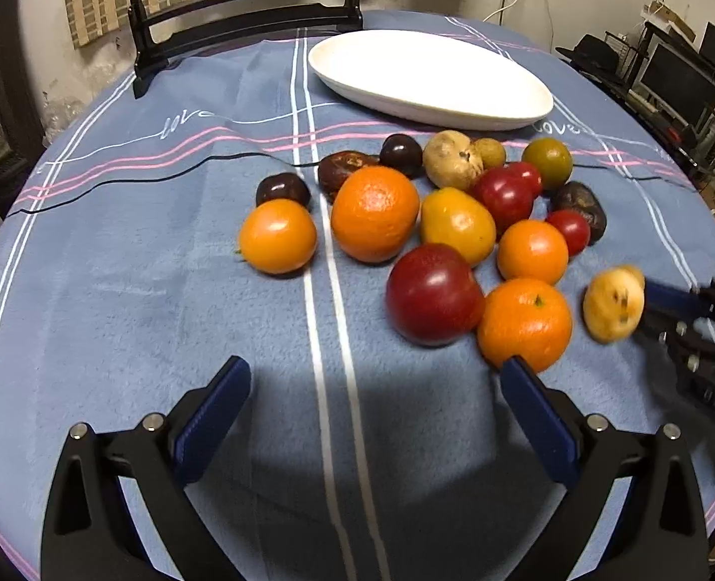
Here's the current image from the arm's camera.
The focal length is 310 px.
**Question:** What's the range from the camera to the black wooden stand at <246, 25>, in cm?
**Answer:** Around 31.6 cm.

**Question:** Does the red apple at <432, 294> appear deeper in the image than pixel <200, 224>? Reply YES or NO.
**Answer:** NO.

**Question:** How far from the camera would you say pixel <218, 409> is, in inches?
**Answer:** Around 3.4 in.

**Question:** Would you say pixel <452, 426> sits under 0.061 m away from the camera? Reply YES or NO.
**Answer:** NO.

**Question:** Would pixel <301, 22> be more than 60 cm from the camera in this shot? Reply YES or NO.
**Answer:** NO.

